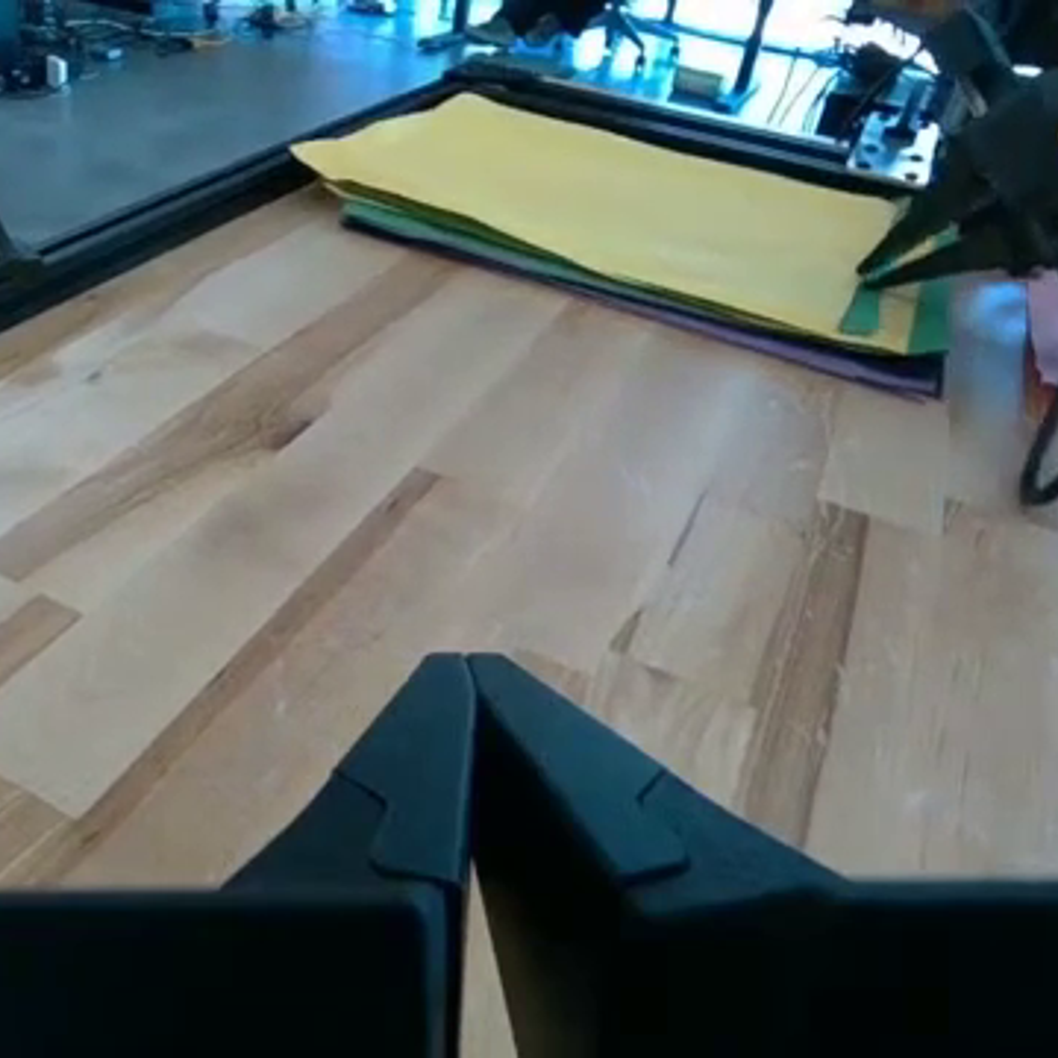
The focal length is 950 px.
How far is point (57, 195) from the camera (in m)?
2.894
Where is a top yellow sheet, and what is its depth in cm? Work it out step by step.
Position in the image: (721, 233)
Opposite edges: (343, 138), (853, 268)
Apparent span = √((853 - 343)² + (268 - 138)²) = 526 px
Physical span ≈ 31.2 cm
Distance = focal length · physical span / apparent span = 950 · 31.2 / 526 = 56.3 cm
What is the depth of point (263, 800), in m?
0.230
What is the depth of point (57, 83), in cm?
382.3
